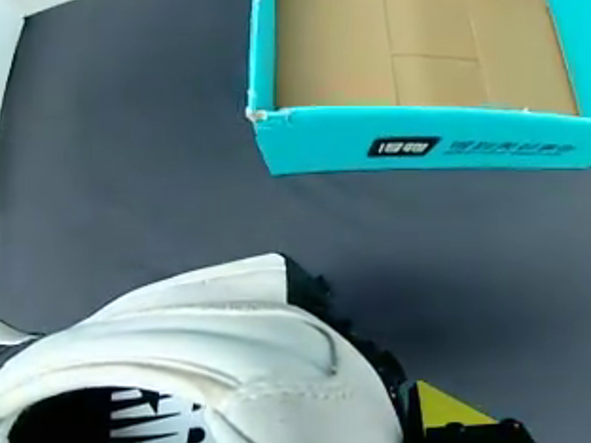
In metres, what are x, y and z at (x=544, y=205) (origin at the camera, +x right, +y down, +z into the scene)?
(0.293, -0.022, 0.405)

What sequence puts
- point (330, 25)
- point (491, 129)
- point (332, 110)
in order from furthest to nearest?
point (330, 25)
point (491, 129)
point (332, 110)

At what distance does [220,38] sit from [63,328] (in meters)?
0.383

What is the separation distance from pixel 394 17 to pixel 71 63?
426mm

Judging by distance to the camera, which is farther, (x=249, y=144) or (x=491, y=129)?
(x=249, y=144)

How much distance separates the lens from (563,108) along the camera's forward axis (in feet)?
1.361

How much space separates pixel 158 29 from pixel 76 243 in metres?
0.273

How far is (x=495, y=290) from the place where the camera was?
1.292 ft

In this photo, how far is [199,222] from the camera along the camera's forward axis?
411mm

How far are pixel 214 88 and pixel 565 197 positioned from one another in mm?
441

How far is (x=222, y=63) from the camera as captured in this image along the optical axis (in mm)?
437

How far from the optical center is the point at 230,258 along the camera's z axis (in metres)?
0.405

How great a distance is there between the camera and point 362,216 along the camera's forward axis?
408 mm

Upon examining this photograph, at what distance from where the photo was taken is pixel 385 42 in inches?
16.94

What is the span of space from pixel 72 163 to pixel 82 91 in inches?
3.67

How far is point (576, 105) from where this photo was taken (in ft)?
1.349

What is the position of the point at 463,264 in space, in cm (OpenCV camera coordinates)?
(17.9, 4.6, 39.8)

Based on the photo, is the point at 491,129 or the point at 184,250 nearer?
the point at 491,129

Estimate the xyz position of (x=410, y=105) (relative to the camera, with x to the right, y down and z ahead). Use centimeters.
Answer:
(12.4, -13.2, 41.8)

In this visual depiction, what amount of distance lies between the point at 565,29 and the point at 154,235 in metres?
0.583

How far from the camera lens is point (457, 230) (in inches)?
15.91

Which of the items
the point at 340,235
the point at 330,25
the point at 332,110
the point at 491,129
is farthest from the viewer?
the point at 330,25

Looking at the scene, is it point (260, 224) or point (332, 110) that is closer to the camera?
point (332, 110)
